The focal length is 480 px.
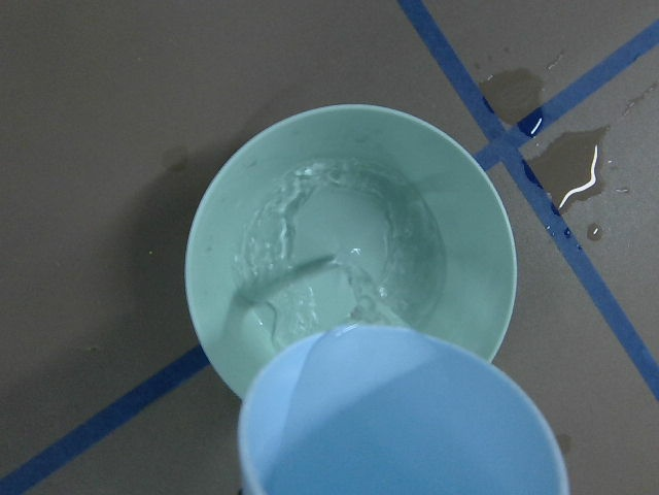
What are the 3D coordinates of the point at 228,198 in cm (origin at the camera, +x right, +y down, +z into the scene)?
(-3.8, -1.7, 17.6)

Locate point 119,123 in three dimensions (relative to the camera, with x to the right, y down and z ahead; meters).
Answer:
(-0.091, -0.053, 0.205)

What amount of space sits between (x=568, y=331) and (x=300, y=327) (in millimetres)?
130

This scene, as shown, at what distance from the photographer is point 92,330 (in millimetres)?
203

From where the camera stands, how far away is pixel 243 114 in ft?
0.692

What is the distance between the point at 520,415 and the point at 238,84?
0.172m

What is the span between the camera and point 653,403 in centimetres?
23.4

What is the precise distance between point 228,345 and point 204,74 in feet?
0.388

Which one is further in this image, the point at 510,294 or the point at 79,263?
the point at 79,263

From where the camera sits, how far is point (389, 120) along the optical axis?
174mm

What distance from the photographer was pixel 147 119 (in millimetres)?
206

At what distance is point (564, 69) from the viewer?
0.230 meters

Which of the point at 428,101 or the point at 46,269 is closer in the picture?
the point at 46,269

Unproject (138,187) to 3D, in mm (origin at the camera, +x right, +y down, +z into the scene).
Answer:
(-83, -25, 206)

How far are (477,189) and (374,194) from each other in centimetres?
4.7

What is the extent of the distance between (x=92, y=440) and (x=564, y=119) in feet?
0.854

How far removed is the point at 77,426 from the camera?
7.93 inches

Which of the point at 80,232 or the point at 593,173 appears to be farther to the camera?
the point at 593,173

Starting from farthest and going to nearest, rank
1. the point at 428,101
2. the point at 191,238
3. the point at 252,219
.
the point at 428,101
the point at 252,219
the point at 191,238

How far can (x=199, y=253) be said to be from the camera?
0.557 feet

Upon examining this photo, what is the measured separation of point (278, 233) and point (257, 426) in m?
0.091

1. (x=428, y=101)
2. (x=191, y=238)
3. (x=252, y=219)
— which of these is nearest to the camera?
(x=191, y=238)

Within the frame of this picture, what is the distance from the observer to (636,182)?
234 mm
